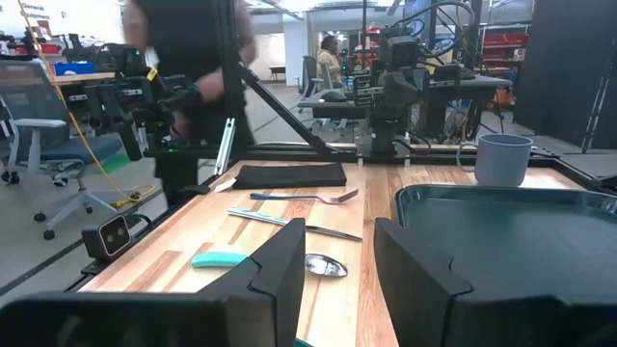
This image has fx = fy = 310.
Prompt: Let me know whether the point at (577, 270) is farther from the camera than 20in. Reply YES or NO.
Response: NO

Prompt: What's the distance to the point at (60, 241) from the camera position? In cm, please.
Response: 200.5

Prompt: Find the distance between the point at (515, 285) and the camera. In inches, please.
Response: 13.3

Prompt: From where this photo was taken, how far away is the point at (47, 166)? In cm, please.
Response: 202.0

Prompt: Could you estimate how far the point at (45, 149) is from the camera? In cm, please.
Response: 198.9

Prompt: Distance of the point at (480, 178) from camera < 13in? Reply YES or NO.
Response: NO

